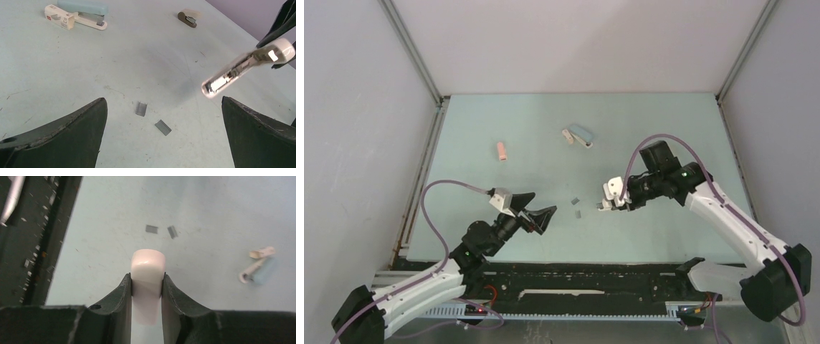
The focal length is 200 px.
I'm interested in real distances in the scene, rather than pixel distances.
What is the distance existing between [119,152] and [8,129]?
142mm

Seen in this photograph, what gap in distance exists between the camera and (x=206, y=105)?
388mm

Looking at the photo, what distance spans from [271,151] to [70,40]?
0.403 metres

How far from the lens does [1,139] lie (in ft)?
0.838

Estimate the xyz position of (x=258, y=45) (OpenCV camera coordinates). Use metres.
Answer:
(0.146, -0.051, 0.245)

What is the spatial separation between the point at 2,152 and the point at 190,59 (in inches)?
17.76

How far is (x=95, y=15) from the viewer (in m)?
0.434

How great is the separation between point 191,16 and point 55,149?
576mm

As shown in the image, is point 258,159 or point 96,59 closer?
point 258,159

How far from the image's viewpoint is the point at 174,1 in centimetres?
68.5

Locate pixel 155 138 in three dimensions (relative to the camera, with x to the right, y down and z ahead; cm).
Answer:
(1.2, 8.4, 31.0)

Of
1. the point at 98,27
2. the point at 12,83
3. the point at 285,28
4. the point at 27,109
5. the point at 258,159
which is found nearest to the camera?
the point at 258,159

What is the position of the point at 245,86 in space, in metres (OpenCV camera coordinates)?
(0.243, 0.007, 0.469)

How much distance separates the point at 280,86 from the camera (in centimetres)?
52.0

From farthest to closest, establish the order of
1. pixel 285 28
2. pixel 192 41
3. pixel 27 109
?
pixel 192 41 → pixel 27 109 → pixel 285 28

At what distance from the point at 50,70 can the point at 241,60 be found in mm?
302

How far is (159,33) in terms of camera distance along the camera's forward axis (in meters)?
0.517

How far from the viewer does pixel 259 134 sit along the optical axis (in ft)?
0.284

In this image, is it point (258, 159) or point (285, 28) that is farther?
point (285, 28)

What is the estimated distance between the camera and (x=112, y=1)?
21.94 inches

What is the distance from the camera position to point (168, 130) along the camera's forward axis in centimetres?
32.7

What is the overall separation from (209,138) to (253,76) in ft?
0.895

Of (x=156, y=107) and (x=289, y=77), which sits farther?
(x=289, y=77)
